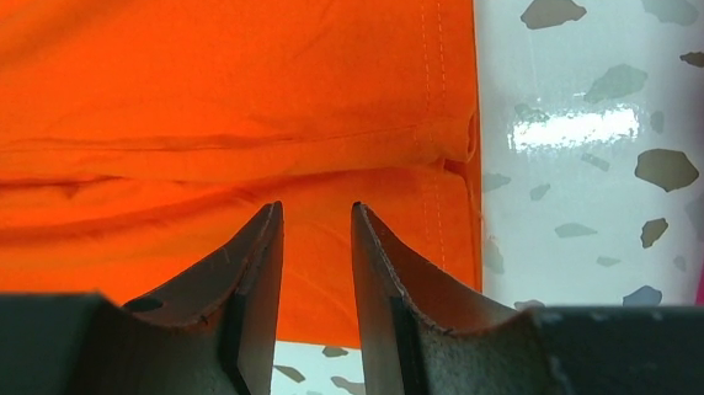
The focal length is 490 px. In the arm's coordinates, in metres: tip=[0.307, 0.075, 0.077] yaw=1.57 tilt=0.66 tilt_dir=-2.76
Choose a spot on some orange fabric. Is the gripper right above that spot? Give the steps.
Orange fabric: pixel (131, 84)
Spot straight below the gripper: (352, 168)
Error right in the image ≈ -0.107 m
Error up in the image ≈ 0.030 m
Image right, in the arm's axes = (cos(yaw), sin(yaw)) = (cos(1.57), sin(1.57)) = (0.001, 1.000)
Image up, in the arm's axes = (-sin(yaw), cos(yaw)) = (-1.000, 0.001)
Move = error right × image right + error up × image up = -0.107 × (0.001, 1.000) + 0.030 × (-1.000, 0.001) = (-0.030, -0.107) m
New position = tip + move = (0.307, 0.075) + (-0.030, -0.107) = (0.277, -0.032) m
Distance to move = √((-0.030)² + (-0.107)²) = 0.111 m
Lined up (within 0.02 m)? 0.111 ≥ 0.02, so no
